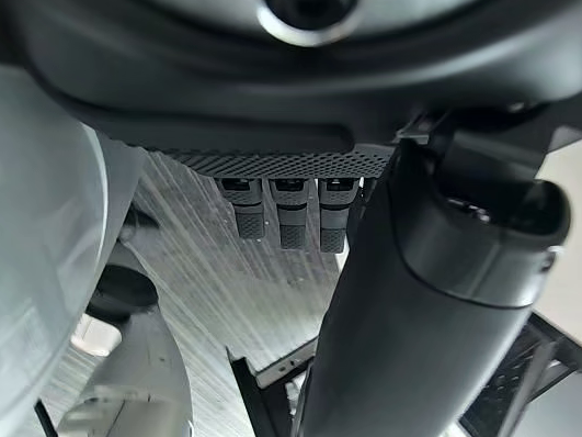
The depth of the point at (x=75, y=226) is 13.6 centimeters.
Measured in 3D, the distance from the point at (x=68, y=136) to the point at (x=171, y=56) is 9.5 centimeters.
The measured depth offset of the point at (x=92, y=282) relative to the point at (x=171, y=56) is 11.5 centimeters.
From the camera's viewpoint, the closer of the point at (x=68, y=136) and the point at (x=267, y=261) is the point at (x=68, y=136).
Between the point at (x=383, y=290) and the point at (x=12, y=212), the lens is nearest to the point at (x=383, y=290).
